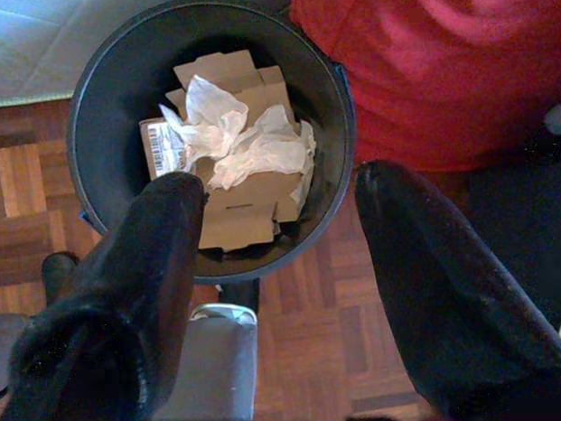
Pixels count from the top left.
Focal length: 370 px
How far away from the viewer does the black bin near (107, 101) sit? Roughly is fine.
approximately 411 mm

How far away from the viewer does the point at (4, 294) sit? Roughly is fine.
approximately 663 mm

How far away from the viewer does the point at (372, 370) sit? Roughly is fine.
approximately 681 mm

How far away from the viewer does the point at (341, 17) sit? Roughly is fine.
approximately 306 mm

